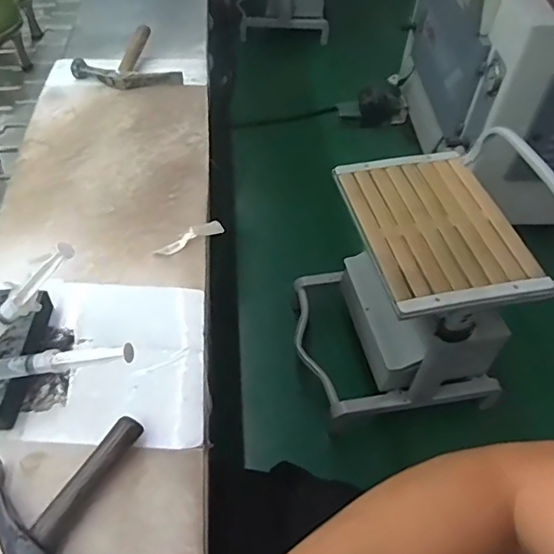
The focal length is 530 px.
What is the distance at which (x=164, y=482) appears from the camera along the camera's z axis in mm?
432

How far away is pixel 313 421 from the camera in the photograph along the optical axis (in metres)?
1.242

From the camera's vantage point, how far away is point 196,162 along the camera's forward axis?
68.8cm

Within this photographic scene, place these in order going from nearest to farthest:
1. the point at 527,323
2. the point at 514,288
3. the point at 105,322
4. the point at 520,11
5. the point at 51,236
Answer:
1. the point at 105,322
2. the point at 51,236
3. the point at 514,288
4. the point at 520,11
5. the point at 527,323

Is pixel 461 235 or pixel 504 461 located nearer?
pixel 504 461

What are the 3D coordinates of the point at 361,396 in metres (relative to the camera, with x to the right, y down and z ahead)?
(0.184, 0.265, 1.189)

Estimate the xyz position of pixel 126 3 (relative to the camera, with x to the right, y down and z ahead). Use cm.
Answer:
(-29.2, -52.8, 99.5)

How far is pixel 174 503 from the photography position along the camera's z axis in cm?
42.0

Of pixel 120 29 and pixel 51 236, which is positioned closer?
pixel 51 236

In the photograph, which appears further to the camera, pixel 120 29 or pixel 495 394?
pixel 495 394

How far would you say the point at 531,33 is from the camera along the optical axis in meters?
1.175

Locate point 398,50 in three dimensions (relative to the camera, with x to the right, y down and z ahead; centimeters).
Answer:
(51.9, -97.9, 231.3)

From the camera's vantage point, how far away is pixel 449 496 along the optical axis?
349mm

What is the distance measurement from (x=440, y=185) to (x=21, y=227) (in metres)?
0.814

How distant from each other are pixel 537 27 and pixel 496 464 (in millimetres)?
1114

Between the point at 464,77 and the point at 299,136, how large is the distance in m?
0.628

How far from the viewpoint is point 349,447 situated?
4.014 feet

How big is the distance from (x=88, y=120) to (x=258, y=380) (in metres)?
0.753

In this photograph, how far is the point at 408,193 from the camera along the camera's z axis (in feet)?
3.525

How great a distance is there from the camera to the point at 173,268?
1.883 ft

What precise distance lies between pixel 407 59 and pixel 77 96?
151.1 centimetres

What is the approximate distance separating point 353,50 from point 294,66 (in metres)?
0.273

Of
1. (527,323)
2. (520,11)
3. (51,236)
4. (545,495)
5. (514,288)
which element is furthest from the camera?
(527,323)
